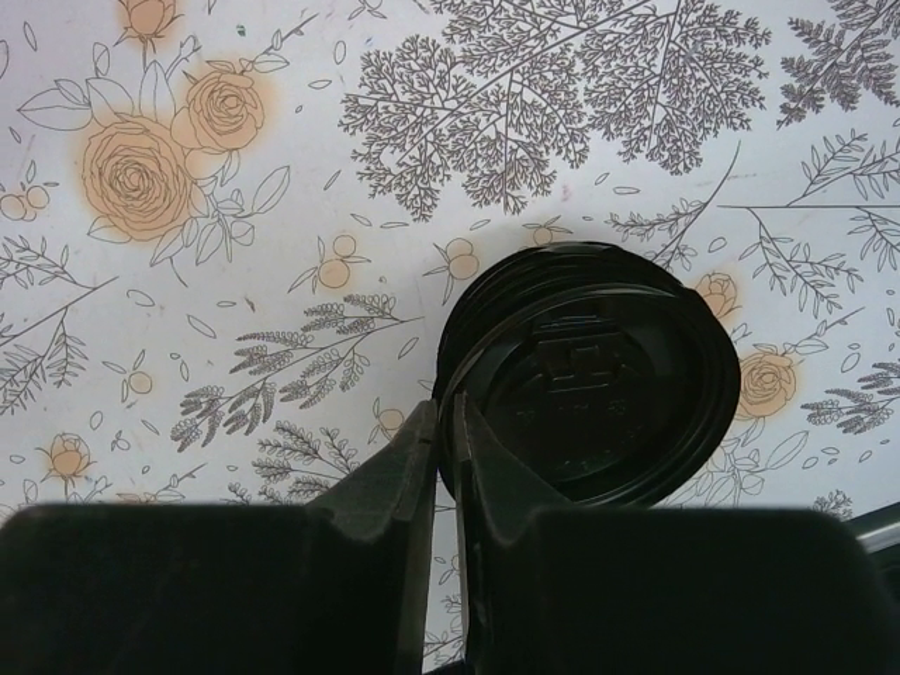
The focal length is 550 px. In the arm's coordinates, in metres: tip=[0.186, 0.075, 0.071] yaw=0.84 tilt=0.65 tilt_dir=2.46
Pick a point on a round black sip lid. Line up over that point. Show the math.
Round black sip lid: pixel (595, 364)
Spot straight below the gripper: (447, 401)
Error right in the picture ≈ 0.044 m
Error up in the picture ≈ 0.007 m
Picture right, in the arm's axes = (cos(yaw), sin(yaw)) = (cos(0.84), sin(0.84)) = (0.667, 0.745)
Picture up, in the arm's axes = (-sin(yaw), cos(yaw)) = (-0.745, 0.667)
Move = error right × picture right + error up × picture up = 0.044 × (0.667, 0.745) + 0.007 × (-0.745, 0.667) = (0.024, 0.037) m
Target = tip + move = (0.186, 0.075) + (0.024, 0.037) = (0.210, 0.112) m
Length of the move = √(0.024² + 0.037²) = 0.044 m
Lined up before the move (within 0.02 m)? 0.044 ≥ 0.02, so no
